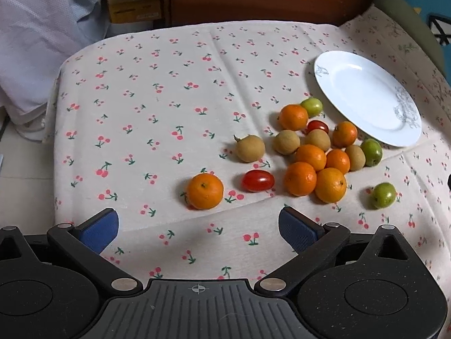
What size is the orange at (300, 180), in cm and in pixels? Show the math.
Real size ≈ 3.2 cm
Edge pixels: (300, 161), (300, 196)
Apparent size = 196 - 161 = 35 px
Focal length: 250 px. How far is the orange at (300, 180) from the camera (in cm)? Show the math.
Depth = focal length × real size / apparent size = 250 × 3.2 / 35 = 22.9 cm
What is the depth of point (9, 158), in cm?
63.2
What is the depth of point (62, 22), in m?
0.455
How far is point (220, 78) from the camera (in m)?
0.328
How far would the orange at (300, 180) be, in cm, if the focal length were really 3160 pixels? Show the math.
Depth = focal length × real size / apparent size = 3160 × 3.2 / 35 = 288.9 cm
